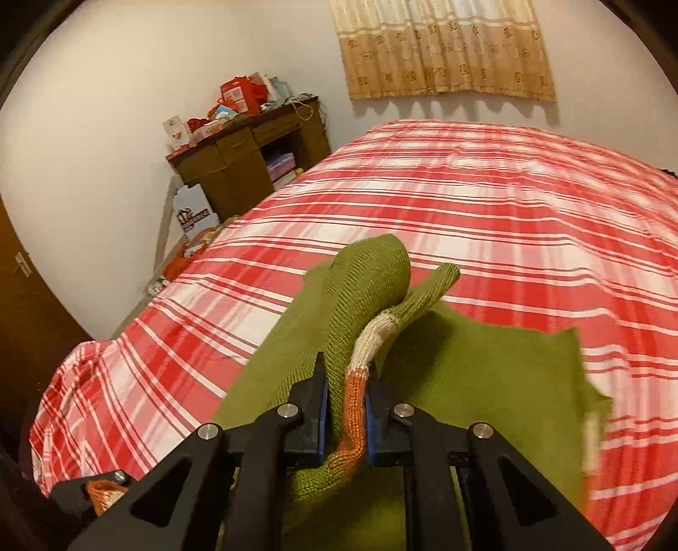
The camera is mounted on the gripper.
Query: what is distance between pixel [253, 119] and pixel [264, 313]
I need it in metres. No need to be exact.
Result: approx. 1.6 metres
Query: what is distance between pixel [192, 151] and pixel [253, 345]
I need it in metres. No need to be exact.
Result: approx. 1.6 metres
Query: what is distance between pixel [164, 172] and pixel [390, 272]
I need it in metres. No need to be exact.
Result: approx. 1.9 metres
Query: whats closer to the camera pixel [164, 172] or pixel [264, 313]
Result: pixel [264, 313]
